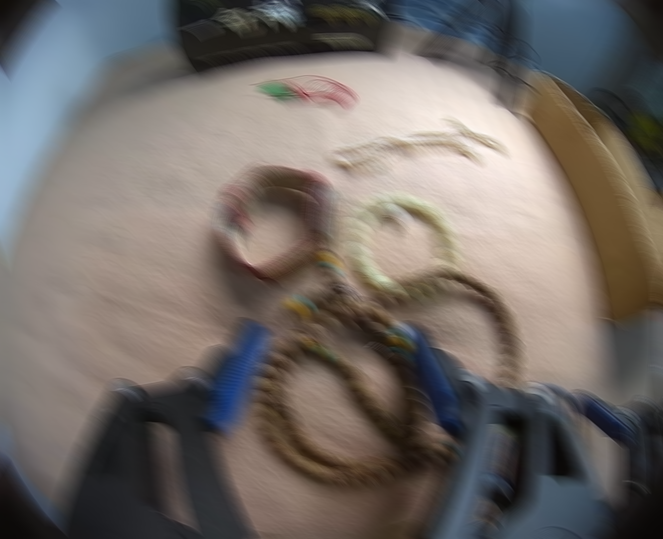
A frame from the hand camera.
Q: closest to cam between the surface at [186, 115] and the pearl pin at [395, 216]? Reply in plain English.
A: Comparing the surface at [186, 115] and the pearl pin at [395, 216], the smaller distance from the camera belongs to the pearl pin at [395, 216].
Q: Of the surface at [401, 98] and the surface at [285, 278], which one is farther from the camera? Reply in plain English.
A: In terms of distance to the camera, between the surface at [285, 278] and the surface at [401, 98] the larger belongs to the surface at [401, 98].
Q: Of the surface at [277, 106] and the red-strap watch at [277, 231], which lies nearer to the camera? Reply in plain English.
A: In the comparison between the surface at [277, 106] and the red-strap watch at [277, 231], the closer to the camera is the red-strap watch at [277, 231].
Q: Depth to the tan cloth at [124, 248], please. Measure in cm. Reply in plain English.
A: The distance from the camera to the tan cloth at [124, 248] is 12.5 centimeters.
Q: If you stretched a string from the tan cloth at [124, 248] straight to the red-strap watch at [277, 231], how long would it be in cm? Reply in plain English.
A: The segment joining the tan cloth at [124, 248] and the red-strap watch at [277, 231] has a length of 10.7 centimeters.
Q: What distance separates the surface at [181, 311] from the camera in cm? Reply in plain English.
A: The range from the camera to the surface at [181, 311] is 11.4 centimeters.
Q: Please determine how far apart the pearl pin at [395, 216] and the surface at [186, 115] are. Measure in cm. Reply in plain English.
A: distance from the pearl pin at [395, 216] to the surface at [186, 115] is roughly 19.7 centimeters
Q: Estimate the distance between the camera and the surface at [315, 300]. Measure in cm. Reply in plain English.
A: The surface at [315, 300] lies at roughly 11.6 centimeters from the camera.
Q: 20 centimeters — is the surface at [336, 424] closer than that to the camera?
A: yes
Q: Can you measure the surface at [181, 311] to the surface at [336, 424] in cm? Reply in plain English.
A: Measured in 3D, the distance from the surface at [181, 311] to the surface at [336, 424] is 9.4 centimeters.
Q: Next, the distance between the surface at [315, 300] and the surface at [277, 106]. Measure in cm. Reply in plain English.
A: Measured point to point, the surface at [315, 300] and the surface at [277, 106] are 15.5 centimeters apart.
